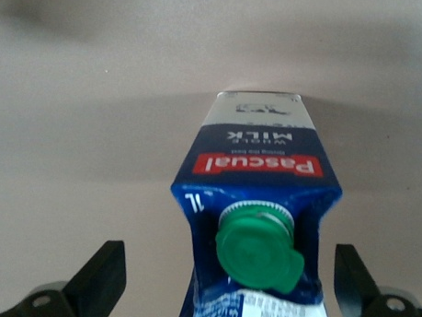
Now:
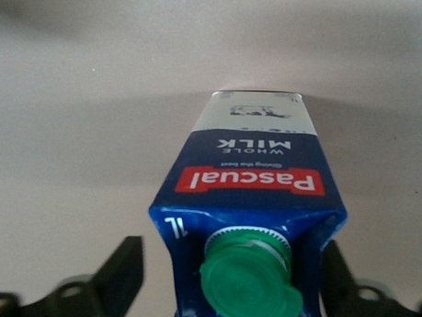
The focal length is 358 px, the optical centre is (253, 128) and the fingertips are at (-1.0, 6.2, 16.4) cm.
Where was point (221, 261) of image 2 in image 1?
[234, 230]
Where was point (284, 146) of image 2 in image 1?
[286, 137]
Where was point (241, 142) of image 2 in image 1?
[248, 134]
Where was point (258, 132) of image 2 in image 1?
[263, 126]
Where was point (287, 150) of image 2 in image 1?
[289, 141]
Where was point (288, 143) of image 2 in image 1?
[289, 135]
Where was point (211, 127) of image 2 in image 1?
[219, 122]
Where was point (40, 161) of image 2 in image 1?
[53, 157]
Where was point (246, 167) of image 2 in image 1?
[254, 154]
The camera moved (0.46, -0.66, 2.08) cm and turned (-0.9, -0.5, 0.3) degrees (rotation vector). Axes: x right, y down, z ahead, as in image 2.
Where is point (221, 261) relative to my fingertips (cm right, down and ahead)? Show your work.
In image 1: (234, 230)
Lens distortion: small
Corrected for the turn = (234, 230) rotated by (0.9, 0.5, -0.3) degrees = (238, 224)
Parallax in y = 224 − 261 = -37 px
Pixels from centre = 224 − 128 = 96 px
Depth = (focal length × move down − pixels from centre × move ahead) ÷ parallax = (358 × (-0.66) − 96 × 2.08) ÷ (-37) = (-236.28 − 199.68) ÷ (-37) = -435.96 ÷ (-37) = 11.8 cm
Right of the camera = (x − centre x) × depth ÷ focal length = (221 − 253) × 11.8 ÷ 358 = -1.1 cm
Down from the camera = (y − centre y) × depth ÷ focal length = (261 − 128) × 11.8 ÷ 358 = 4.4 cm
Offset = (right, down, depth) − fingertips = (-1.1, 4.4, 11.8) − (-1.0, 6.2, 16.4) = (-0.1, -1.8, -4.6) cm
Would closing now pinch that exact spot? no
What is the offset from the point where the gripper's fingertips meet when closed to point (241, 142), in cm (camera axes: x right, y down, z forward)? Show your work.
In image 1: (248, 134)
Lens distortion: small
Corrected for the turn = (248, 134) rotated by (0.9, 0.5, -0.3) degrees = (251, 128)
Parallax in y = 128 − 142 = -14 px
Pixels from centre = 128 − 128 = 0 px
Depth = (focal length × move down − pixels from centre × move ahead) ÷ parallax = (358 × (-0.66) − 0 × 2.08) ÷ (-14) = (-236.28 − 0) ÷ (-14) = -236.28 ÷ (-14) = 16.9 cm
Right of the camera = (x − centre x) × depth ÷ focal length = (241 − 253) × 16.9 ÷ 358 = -0.6 cm
Down from the camera = (y − centre y) × depth ÷ focal length = (142 − 128) × 16.9 ÷ 358 = 0.7 cm
Offset = (right, down, depth) − fingertips = (-0.6, 0.7, 16.9) − (-1.0, 6.2, 16.4) = (0.4, -5.5, 0.5) cm
Would closing now pinch that exact spot? no
